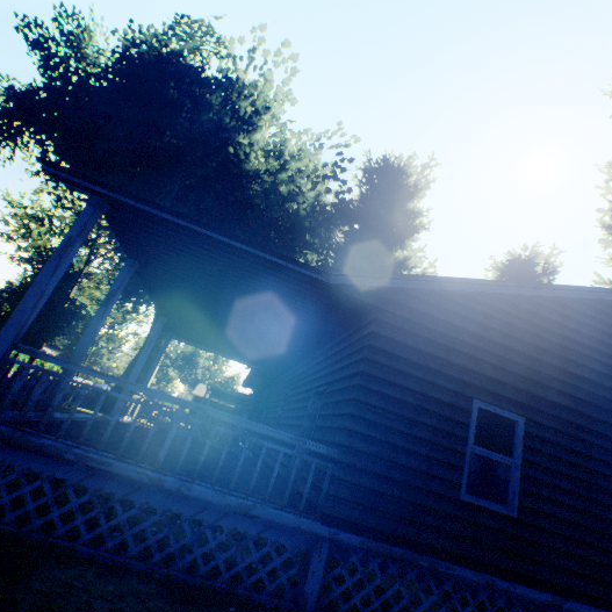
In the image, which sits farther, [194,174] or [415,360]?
[194,174]

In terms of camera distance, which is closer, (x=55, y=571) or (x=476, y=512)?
(x=55, y=571)

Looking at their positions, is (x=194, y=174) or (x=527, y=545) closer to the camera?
(x=527, y=545)

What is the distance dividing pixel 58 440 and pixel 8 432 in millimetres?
542

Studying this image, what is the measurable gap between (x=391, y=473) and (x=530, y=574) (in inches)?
105

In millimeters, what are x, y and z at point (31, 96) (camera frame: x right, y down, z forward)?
(-18638, -14322, 25708)

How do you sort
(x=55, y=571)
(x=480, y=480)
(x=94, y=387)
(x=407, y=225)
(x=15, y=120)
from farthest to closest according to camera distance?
(x=15, y=120), (x=407, y=225), (x=480, y=480), (x=94, y=387), (x=55, y=571)

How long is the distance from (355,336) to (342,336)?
114cm

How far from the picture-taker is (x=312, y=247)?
2244 cm

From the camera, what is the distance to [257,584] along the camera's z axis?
5429mm

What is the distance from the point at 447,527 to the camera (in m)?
5.71

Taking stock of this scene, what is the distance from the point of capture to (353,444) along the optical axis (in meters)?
5.77

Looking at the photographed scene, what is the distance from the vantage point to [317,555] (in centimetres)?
525

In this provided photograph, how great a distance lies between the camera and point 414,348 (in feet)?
21.1

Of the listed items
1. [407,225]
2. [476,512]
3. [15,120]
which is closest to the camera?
[476,512]

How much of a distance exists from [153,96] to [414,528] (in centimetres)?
2432

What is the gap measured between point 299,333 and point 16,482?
598 cm

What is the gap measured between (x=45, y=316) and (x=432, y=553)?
2300cm

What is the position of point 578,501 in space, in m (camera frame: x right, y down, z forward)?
(4.69, 3.33, 6.29)

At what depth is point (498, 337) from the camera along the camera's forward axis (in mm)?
6872

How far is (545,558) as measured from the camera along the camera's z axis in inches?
232

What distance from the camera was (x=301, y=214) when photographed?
2093 cm

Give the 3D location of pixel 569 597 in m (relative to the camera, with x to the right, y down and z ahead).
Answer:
(4.13, 4.54, 5.81)
